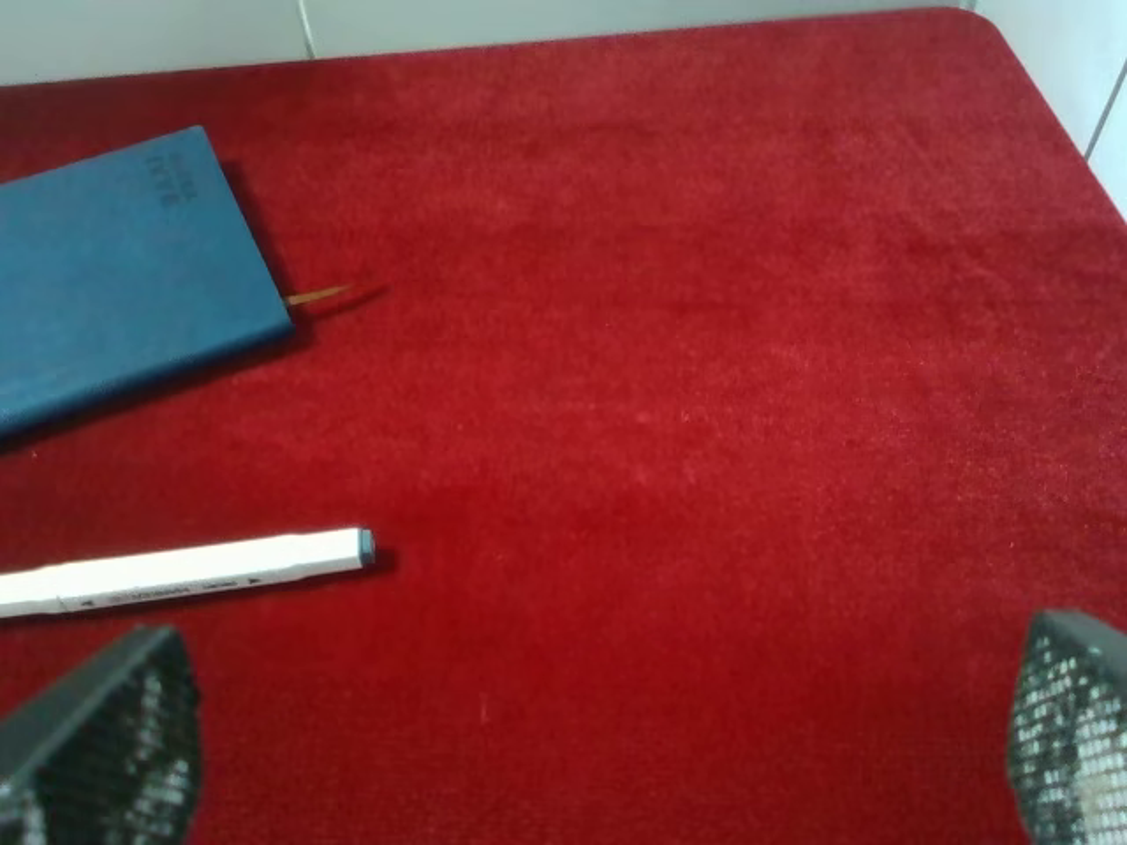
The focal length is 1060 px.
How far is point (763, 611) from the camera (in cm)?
40.4
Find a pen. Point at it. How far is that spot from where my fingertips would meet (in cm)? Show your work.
Where the fingertips would meet: pixel (600, 701), depth ≈ 12.0 cm
Pen: pixel (83, 585), depth ≈ 40.1 cm
Forward = object depth - fingertip depth = 40.1 - 12.0 = 28.1 cm
Right of the fingertips ≈ -18.3 cm
Down from the fingertips ≈ 2.8 cm
Distance = √(forward² + right² + down²) = √(28.1² + (-18.3)² + 2.8²) = 33.7 cm
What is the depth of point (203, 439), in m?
0.464
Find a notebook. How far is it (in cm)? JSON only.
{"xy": [134, 277], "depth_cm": 50.5}
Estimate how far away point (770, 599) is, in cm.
40.7
